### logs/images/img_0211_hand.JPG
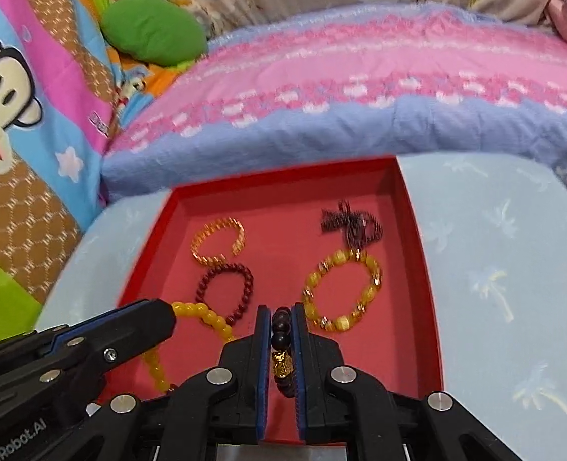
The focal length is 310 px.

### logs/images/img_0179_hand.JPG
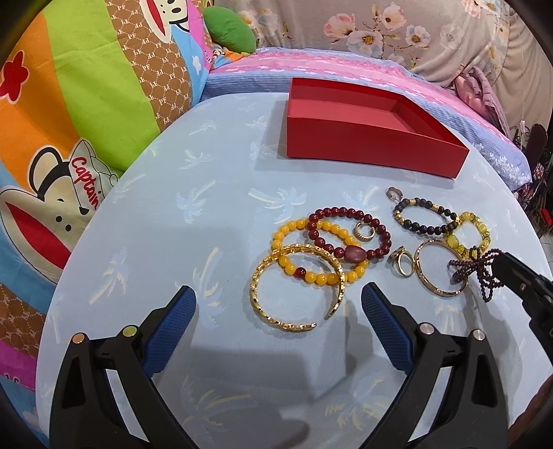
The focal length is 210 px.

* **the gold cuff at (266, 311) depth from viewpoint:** 4.9 inches
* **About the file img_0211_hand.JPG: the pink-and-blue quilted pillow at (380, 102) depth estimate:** 15.2 inches
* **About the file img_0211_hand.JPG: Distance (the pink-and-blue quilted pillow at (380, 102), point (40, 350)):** 17.3 inches
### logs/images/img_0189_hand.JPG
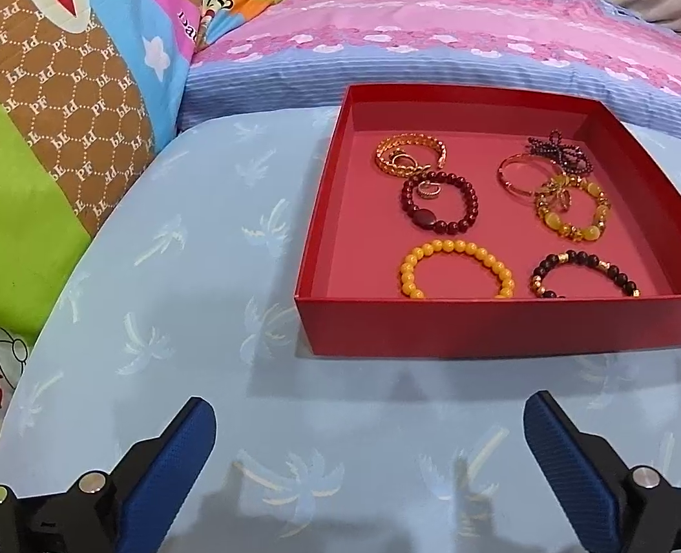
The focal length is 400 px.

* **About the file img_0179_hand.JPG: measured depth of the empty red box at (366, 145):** 8.0 inches
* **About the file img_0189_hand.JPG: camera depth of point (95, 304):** 9.8 inches
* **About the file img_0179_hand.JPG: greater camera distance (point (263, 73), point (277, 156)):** Point (263, 73)
